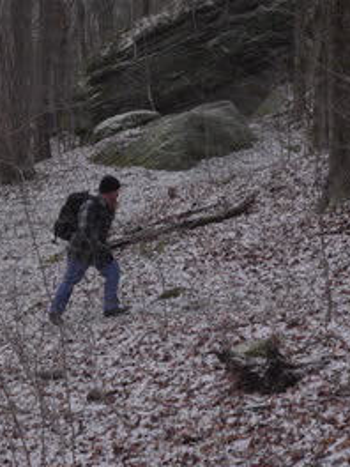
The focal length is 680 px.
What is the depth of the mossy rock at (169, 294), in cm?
853.1
